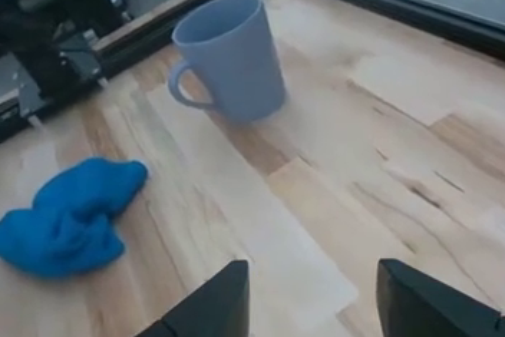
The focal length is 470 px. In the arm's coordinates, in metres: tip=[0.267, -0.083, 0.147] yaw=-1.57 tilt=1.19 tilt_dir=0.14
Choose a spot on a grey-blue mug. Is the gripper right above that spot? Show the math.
Grey-blue mug: at (224, 38)
Spot straight below the gripper: below the image
Gap right in the image: about -0.076 m
Gap up in the image: about 0.313 m
Image right, in the arm's axes = (cos(yaw), sin(yaw)) = (cos(-1.57), sin(-1.57)) = (0.001, -1.000)
Image up, in the arm's axes = (-sin(yaw), cos(yaw)) = (1.000, 0.001)
Move = gap right * image right + gap up * image up = -0.076 * (0.001, -1.000) + 0.313 * (1.000, 0.001) = (0.313, 0.076) m
Goal = tip + move = (0.267, -0.083) + (0.313, 0.076) = (0.580, -0.007) m
Distance to move = sqrt(0.313^2 + 0.076^2) = 0.322 m
Lined up (within 0.02 m)? 0.322 >= 0.02, so no
